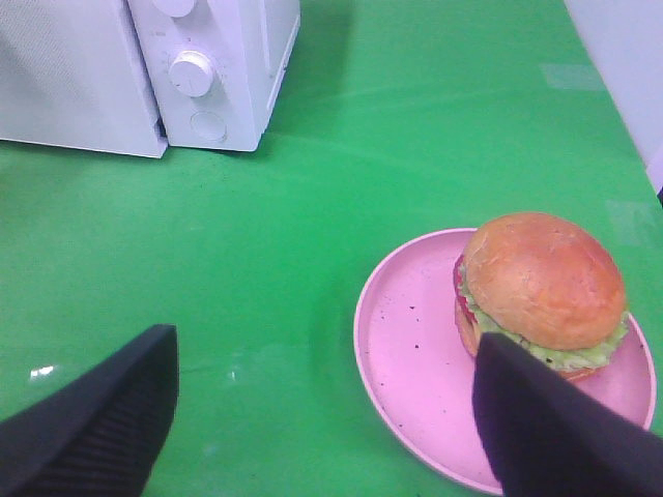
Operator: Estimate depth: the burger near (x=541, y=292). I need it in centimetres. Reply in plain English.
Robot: The distance from the camera to the burger near (x=541, y=292) is 34.2 centimetres.
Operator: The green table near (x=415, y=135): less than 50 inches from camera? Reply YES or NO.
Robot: YES.
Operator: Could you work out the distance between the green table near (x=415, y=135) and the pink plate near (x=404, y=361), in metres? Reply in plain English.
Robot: Going straight from the green table near (x=415, y=135) to the pink plate near (x=404, y=361) covers 0.272 metres.
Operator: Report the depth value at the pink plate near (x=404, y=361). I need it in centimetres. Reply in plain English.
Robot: In this image, the depth of the pink plate near (x=404, y=361) is roughly 40.1 centimetres.
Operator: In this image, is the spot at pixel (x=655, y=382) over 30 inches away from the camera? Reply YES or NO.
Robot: NO.
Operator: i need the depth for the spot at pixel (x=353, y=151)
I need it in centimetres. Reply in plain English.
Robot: The spot at pixel (x=353, y=151) lies at roughly 55.4 centimetres from the camera.
